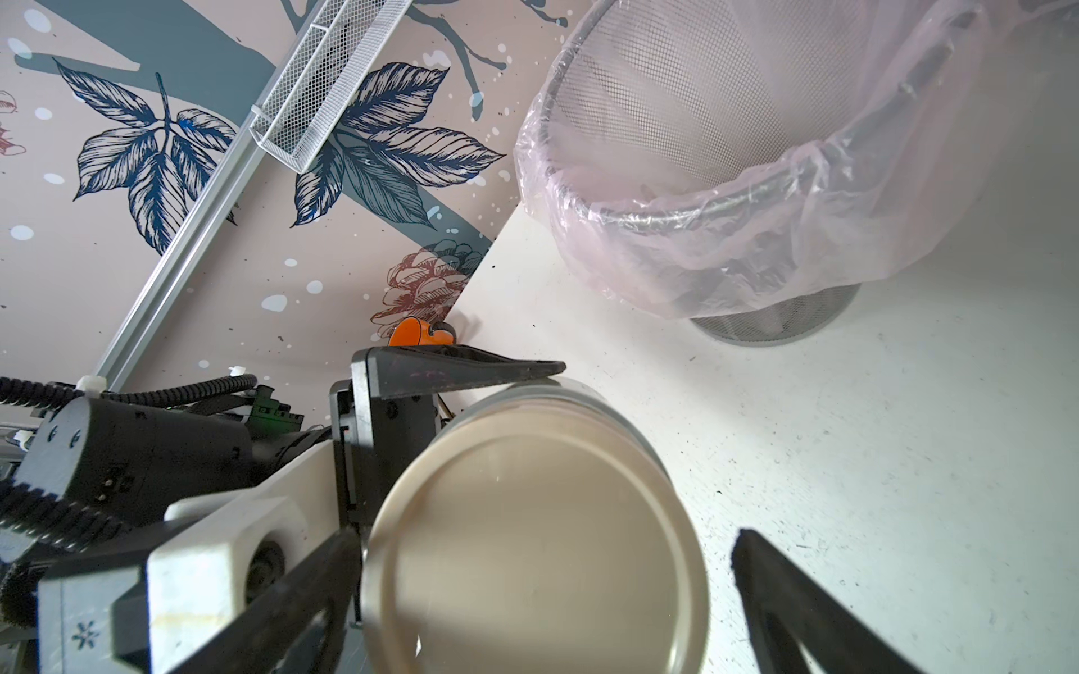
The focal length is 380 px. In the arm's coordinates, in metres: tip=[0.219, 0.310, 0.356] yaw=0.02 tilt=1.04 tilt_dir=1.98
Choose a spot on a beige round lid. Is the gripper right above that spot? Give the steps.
Beige round lid: pixel (534, 565)
Where the gripper would land: (543, 548)
Error right in the picture ≈ 0.001 m
Error up in the picture ≈ -0.003 m
Picture right, in the arm's axes = (cos(yaw), sin(yaw)) = (cos(0.02), sin(0.02)) = (1.000, 0.020)
Picture up, in the arm's axes = (-sin(yaw), cos(yaw)) = (-0.020, 1.000)
Move = error right * picture right + error up * picture up = 0.001 * (1.000, 0.020) + (-0.003) * (-0.020, 1.000) = (0.001, -0.003) m
Goal = tip + move = (0.219, 0.310) + (0.001, -0.003) = (0.220, 0.307) m
Distance to move = sqrt(0.001^2 + (-0.003)^2) = 0.003 m
Lined up (within 0.02 m)? 0.003 < 0.02, so yes
